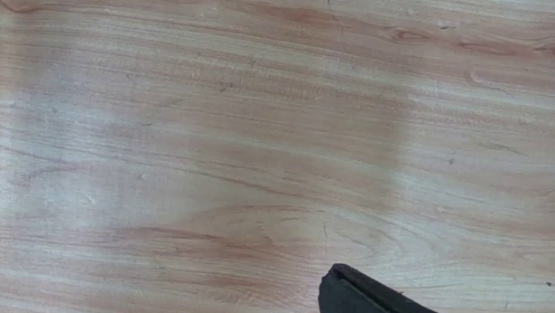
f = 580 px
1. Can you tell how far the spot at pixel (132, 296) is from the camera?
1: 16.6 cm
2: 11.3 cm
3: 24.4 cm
3: 24.4 cm
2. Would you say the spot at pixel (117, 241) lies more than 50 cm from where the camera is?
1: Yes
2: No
2: No
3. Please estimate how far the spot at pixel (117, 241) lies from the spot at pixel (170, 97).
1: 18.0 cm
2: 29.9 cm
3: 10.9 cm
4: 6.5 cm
4: 6.5 cm
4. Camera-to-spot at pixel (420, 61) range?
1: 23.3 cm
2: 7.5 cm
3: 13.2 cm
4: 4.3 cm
1: 23.3 cm
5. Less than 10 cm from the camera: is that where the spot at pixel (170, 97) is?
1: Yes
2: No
2: No
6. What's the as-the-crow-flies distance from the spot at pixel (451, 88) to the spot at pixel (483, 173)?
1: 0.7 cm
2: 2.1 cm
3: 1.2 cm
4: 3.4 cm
4: 3.4 cm
